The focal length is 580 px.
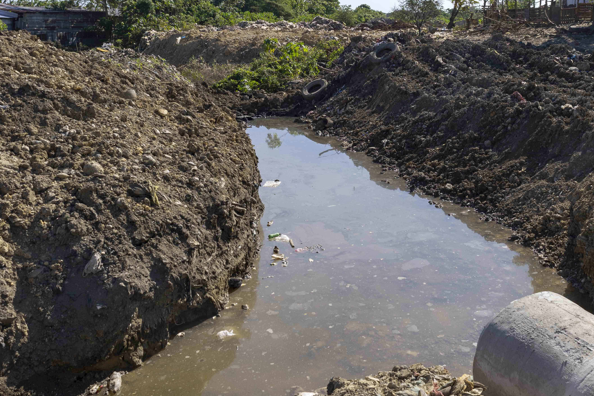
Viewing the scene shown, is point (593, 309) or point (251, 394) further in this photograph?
point (593, 309)

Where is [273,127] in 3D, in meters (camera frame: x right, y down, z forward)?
(-0.67, -2.01, 16.41)

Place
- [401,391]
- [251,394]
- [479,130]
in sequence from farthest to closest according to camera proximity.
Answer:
1. [479,130]
2. [251,394]
3. [401,391]

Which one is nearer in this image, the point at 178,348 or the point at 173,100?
the point at 178,348

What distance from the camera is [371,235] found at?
8.16m

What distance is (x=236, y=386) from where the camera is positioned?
5.04 metres

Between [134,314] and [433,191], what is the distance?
606cm

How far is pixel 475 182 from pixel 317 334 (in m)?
4.92

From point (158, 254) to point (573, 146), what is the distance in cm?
639

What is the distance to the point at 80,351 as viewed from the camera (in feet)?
16.1

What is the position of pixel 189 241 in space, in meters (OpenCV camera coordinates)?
(-1.10, 0.43, 6.07)

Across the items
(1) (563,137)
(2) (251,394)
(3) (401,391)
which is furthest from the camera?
(1) (563,137)

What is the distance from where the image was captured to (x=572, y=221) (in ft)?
23.1

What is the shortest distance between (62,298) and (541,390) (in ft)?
12.3

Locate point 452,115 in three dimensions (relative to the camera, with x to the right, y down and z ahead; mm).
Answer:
(3192, -1694, 11610)

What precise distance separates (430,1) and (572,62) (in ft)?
55.6

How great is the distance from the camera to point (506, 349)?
399 cm

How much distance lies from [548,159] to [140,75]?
22.6 feet

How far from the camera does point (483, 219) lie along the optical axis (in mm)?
8570

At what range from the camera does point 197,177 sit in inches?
279

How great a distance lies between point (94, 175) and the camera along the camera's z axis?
6.01 m

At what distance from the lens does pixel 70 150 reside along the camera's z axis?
6254 mm

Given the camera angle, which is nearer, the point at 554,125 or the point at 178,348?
the point at 178,348
